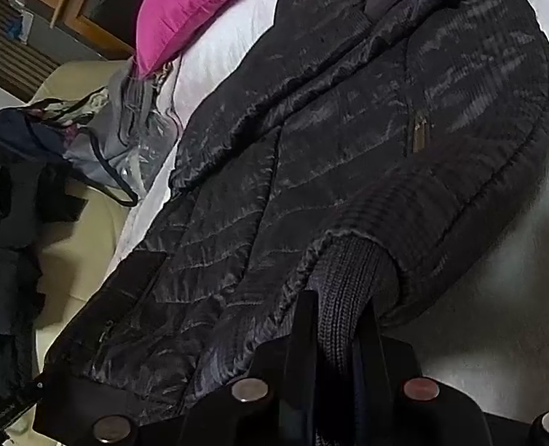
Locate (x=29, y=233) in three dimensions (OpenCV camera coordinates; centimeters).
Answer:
(-50.6, 3.0, 82.5)

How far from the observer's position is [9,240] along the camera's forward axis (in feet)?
2.66

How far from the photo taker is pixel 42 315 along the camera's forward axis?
840mm

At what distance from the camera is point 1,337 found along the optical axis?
78.8 centimetres

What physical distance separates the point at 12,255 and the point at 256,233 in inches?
25.37

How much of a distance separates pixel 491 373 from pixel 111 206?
920 millimetres

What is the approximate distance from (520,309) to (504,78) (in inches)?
4.89

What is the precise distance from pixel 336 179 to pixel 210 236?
0.18m

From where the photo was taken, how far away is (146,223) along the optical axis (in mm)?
824

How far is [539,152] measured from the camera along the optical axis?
0.18 m

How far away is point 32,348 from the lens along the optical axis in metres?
0.81

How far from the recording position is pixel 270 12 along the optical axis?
0.68 meters

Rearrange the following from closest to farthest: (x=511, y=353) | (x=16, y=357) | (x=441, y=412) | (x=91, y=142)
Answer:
1. (x=441, y=412)
2. (x=511, y=353)
3. (x=16, y=357)
4. (x=91, y=142)

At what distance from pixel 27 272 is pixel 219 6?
2.102ft

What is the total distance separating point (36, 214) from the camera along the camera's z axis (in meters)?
0.83

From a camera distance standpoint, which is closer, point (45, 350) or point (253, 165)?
point (253, 165)

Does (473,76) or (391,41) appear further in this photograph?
(391,41)

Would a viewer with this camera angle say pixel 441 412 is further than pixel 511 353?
No

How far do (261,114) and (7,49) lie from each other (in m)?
4.63

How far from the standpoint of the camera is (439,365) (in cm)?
21.3

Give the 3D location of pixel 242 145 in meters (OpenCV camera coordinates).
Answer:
(-0.035, -0.084, 0.488)

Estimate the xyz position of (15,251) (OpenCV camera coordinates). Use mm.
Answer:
(-534, 68, 810)

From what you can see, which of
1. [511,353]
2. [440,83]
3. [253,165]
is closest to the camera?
[511,353]
